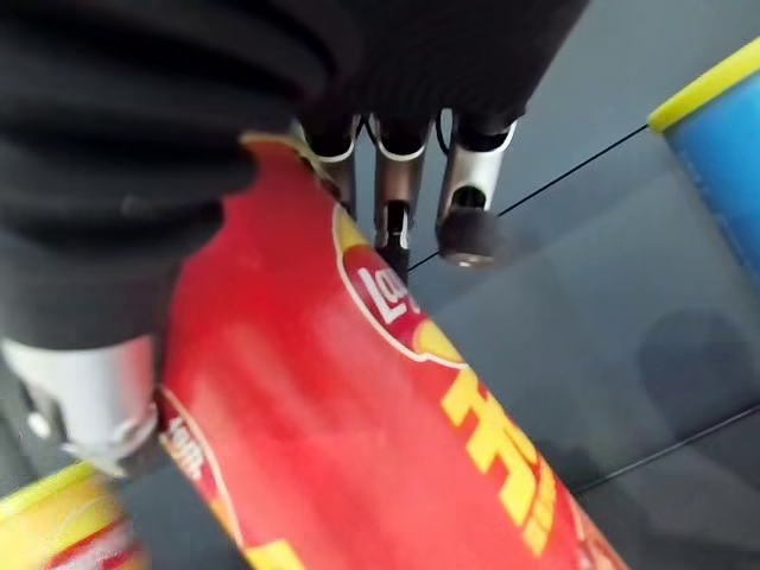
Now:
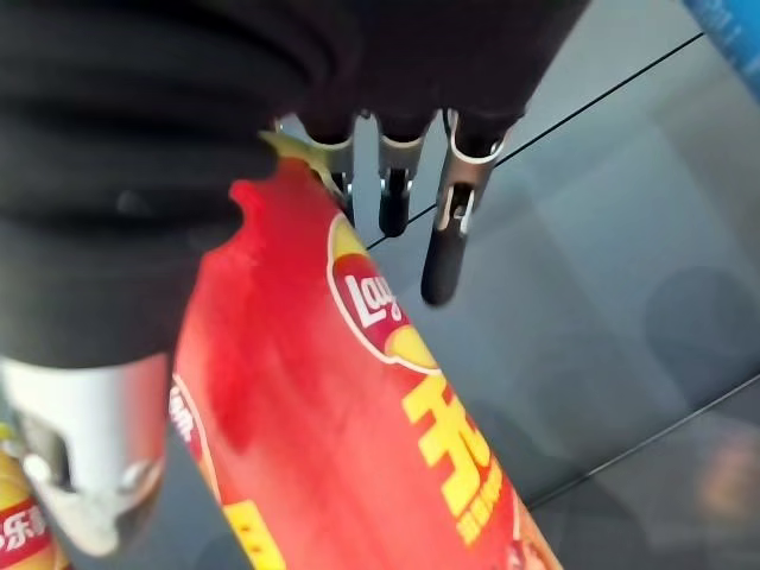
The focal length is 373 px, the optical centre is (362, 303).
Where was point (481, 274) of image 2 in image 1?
[488, 310]
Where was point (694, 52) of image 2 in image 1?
hidden
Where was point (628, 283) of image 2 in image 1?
[627, 321]
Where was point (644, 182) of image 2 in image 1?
[648, 226]
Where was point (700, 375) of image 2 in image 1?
[690, 407]
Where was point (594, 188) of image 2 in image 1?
[598, 231]
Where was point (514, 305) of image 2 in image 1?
[518, 339]
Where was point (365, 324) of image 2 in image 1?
moved
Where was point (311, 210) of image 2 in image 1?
on the gripper
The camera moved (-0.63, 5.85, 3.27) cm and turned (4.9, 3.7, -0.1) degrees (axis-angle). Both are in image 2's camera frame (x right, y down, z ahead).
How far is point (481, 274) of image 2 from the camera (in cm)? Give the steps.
Match in image 1: (488, 310)
Lens distortion: small
Corrected for the turn = (488, 310) rotated by (-4.9, -3.7, 0.1) degrees = (462, 342)
Parallax in y = 342 − 274 = 68 px
Pixels from centre = 342 − 303 = 39 px
Depth = (focal length × move down − pixels from centre × move ahead) / parallax = (373 × 5.85 − 39 × 3.27) / 68 = (2182.05 − 127.53) / 68 = 2054.52 / 68 = 30.2 cm
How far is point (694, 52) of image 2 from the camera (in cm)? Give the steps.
Match in image 1: hidden, so can't triangulate
Estimated depth ≈ 28.6 cm
